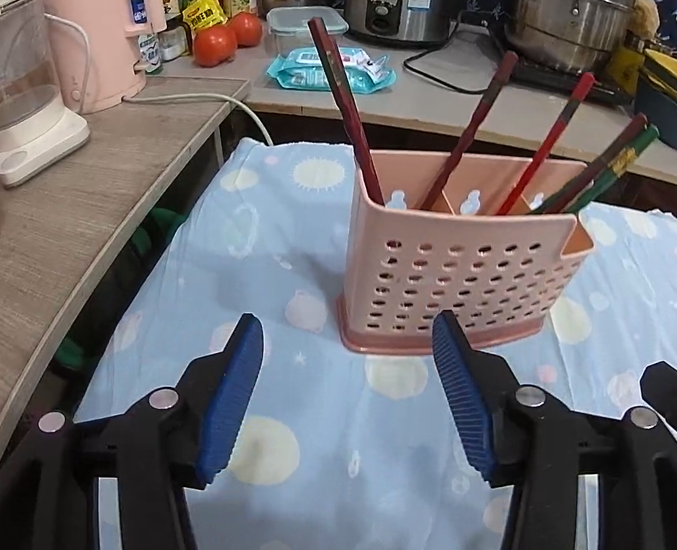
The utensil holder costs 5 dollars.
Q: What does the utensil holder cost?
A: 5 dollars
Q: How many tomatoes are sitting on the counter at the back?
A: Two
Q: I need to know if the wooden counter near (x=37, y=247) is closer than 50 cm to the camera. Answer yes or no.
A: yes
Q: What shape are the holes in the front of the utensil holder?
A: Small ovals
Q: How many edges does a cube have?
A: Twelve
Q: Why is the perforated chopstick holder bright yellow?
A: It's actually pink, not yellow.
